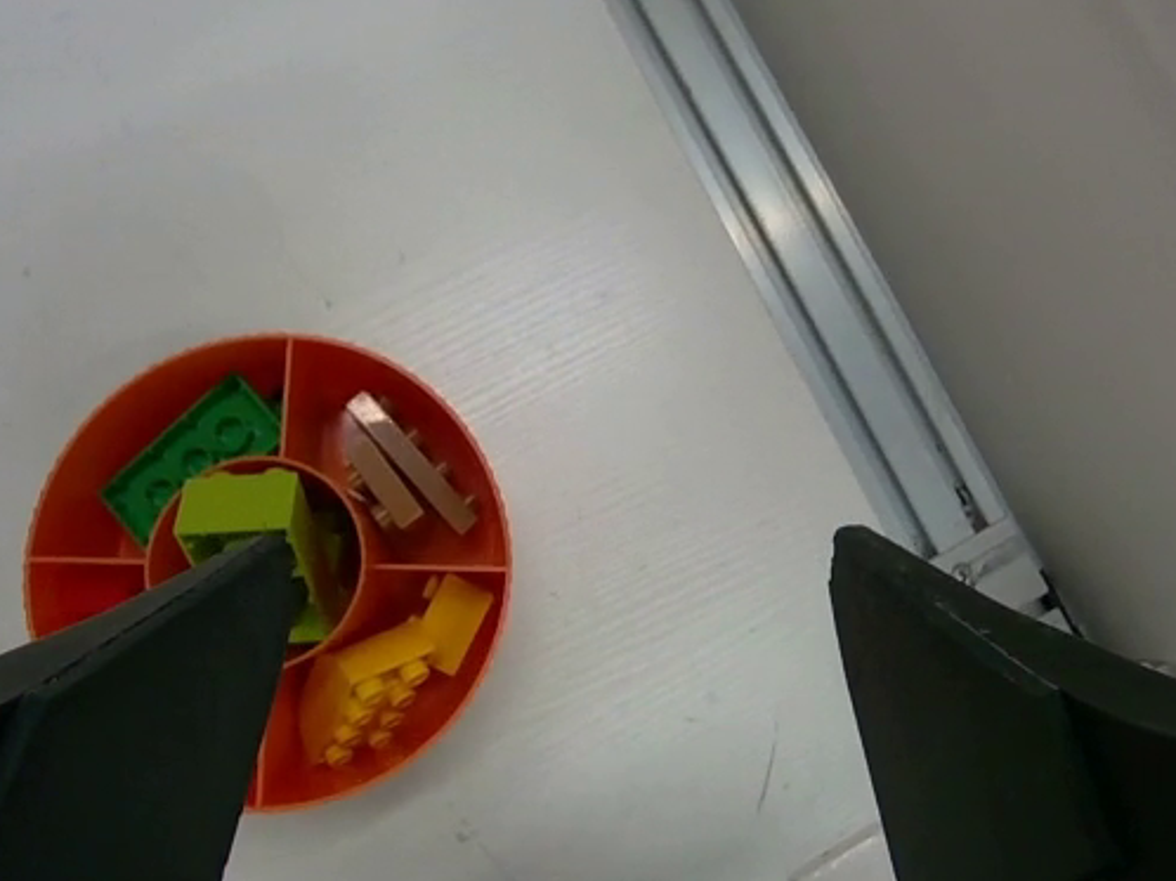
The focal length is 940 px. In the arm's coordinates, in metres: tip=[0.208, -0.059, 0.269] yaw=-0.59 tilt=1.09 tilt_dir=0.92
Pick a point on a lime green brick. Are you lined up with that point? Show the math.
Lime green brick: at (223, 506)
Spot straight below the gripper: (517, 603)
Gap right in the picture ≈ -0.085 m
Gap up in the picture ≈ 0.023 m
Picture right, in the arm's axes = (cos(yaw), sin(yaw)) = (cos(-0.59), sin(-0.59)) = (0.831, -0.556)
Picture up, in the arm's axes = (-sin(yaw), cos(yaw)) = (0.556, 0.831)
Move = gap right · picture right + gap up · picture up = -0.085 · (0.831, -0.556) + 0.023 · (0.556, 0.831) = (-0.058, 0.066) m
Target = tip + move = (0.208, -0.059) + (-0.058, 0.066) = (0.150, 0.007) m
Distance to move = √((-0.058)² + 0.066²) = 0.088 m
Lined up (within 0.02 m)? 0.088 ≥ 0.02, so no
